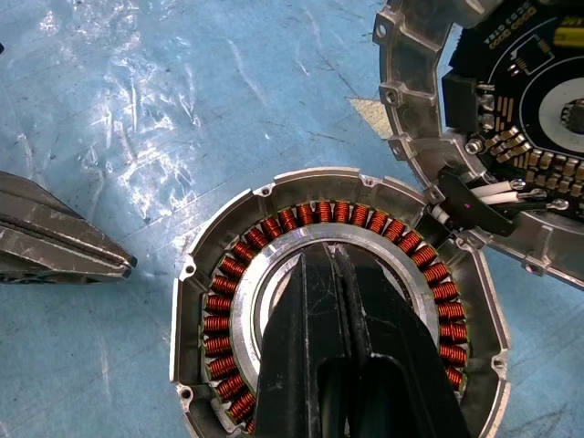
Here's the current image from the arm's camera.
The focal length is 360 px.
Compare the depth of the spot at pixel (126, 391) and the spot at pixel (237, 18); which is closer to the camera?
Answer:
the spot at pixel (126, 391)
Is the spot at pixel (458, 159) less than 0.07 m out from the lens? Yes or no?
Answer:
no
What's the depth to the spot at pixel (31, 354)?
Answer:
approximately 0.132 m
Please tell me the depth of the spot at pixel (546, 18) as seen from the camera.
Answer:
approximately 0.070 m
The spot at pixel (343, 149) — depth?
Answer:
approximately 0.166 m
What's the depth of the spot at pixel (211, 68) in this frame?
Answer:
approximately 0.188 m
